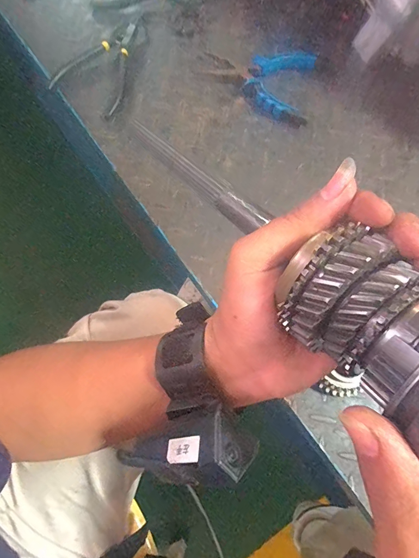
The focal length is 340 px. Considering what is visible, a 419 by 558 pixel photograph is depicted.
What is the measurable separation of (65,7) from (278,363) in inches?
21.28

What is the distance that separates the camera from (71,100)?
1.368ft

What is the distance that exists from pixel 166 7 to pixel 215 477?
0.613 metres

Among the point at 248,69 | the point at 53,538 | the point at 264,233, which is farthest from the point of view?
the point at 248,69

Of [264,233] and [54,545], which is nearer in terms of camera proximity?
[264,233]

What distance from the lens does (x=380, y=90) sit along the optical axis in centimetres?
42.4

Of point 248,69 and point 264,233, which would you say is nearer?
point 264,233

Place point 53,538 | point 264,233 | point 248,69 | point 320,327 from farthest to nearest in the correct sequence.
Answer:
point 248,69, point 53,538, point 264,233, point 320,327

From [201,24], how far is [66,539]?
0.621m

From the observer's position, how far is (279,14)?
0.457m

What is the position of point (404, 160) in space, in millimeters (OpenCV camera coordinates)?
(228, -138, 399)

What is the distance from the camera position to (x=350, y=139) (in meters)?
0.408

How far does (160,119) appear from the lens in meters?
0.418

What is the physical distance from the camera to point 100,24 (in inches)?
17.79

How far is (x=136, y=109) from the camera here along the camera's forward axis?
41.9 centimetres

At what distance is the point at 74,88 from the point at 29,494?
1.485 feet

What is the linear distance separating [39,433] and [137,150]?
309 millimetres

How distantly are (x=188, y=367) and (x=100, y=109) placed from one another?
360 millimetres

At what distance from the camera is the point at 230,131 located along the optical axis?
1.369 feet

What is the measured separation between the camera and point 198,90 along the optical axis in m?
0.426

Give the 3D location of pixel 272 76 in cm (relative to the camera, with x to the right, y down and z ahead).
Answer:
(7.9, -25.1, 42.4)

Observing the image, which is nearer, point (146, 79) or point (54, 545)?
point (54, 545)

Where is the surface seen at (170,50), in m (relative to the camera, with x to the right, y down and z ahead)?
(-0.051, -0.296, 0.443)
